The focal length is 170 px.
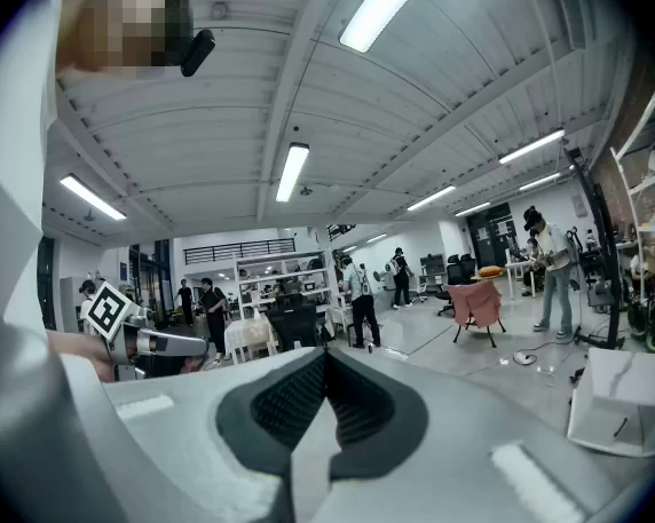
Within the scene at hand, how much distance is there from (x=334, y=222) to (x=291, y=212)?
1185mm

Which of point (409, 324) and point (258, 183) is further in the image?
point (409, 324)

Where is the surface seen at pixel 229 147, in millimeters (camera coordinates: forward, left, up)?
(1685, 1158, 1376)

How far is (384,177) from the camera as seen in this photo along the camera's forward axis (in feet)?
9.173

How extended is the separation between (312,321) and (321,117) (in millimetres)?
2231

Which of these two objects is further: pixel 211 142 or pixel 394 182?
pixel 394 182

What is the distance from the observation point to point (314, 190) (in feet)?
10.586

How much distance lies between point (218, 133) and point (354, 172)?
216.4cm

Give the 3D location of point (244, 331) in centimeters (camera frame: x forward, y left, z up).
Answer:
(213.4, 113.7, -95.8)

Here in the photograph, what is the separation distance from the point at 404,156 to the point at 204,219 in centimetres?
406.3

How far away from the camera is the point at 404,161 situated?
2.337 m

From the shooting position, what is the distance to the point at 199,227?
3.281m

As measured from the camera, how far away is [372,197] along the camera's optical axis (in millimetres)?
3996

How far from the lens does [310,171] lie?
259.7cm

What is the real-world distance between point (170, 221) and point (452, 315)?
20.572ft

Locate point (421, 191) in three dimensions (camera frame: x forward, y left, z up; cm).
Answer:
(397.6, -241.8, 179.3)

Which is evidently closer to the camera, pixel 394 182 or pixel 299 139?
pixel 299 139

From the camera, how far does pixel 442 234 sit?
4501mm

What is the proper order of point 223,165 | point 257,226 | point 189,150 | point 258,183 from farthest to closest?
point 257,226
point 258,183
point 223,165
point 189,150

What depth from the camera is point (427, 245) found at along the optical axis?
16.040ft

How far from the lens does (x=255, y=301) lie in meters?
2.901

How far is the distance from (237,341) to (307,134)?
110.77 inches

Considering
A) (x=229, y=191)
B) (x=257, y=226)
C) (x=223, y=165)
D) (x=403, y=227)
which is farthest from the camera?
(x=403, y=227)
